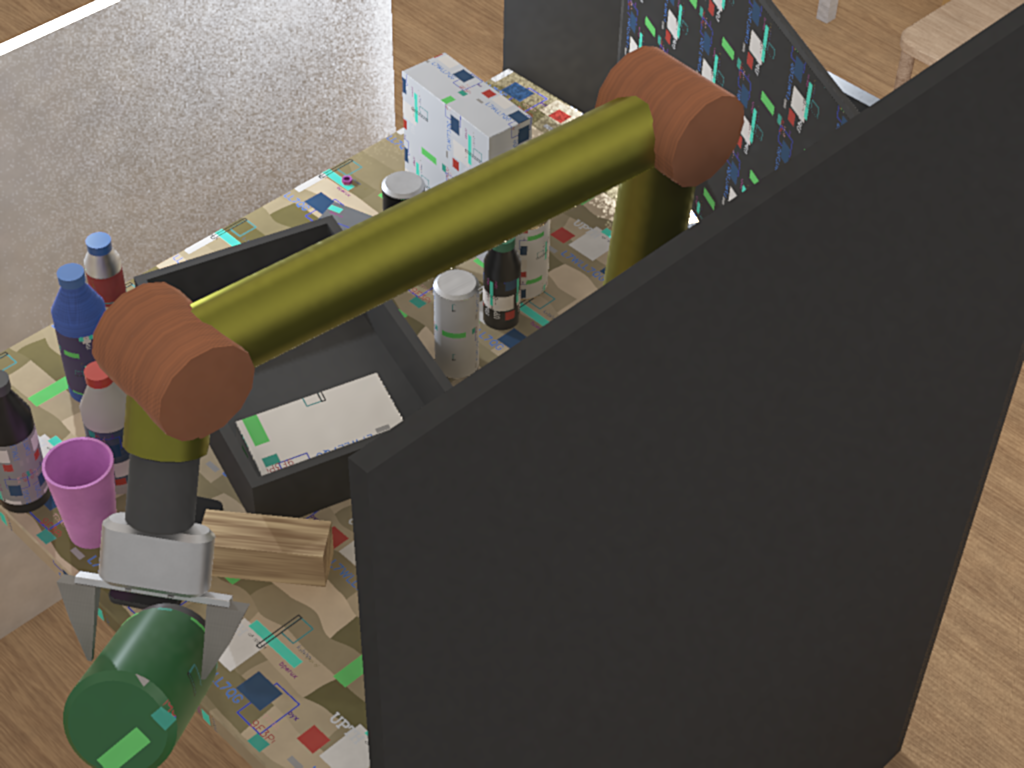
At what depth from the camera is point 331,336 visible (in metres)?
2.139

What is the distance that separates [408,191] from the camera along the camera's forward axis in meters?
2.133

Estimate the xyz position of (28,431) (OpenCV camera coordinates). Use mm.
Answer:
(-516, 51, 1865)

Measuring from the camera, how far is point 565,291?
7.249 feet

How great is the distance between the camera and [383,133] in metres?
2.873

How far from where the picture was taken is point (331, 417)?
1.979 m

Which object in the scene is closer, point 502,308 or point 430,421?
point 430,421

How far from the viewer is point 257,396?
2.064 m

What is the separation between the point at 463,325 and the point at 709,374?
0.580 meters

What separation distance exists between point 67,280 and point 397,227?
27.63 inches

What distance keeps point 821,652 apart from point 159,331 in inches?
44.68

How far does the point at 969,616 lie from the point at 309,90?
1.382m

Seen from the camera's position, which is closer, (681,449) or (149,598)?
(681,449)

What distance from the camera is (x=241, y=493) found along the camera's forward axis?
193.0 centimetres

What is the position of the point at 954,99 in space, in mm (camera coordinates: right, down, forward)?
(397, -255, 1567)

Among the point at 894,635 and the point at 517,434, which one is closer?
the point at 517,434

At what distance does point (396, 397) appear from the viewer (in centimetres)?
206.7

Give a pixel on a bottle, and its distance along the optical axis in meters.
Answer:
[502,286], 2.105 meters
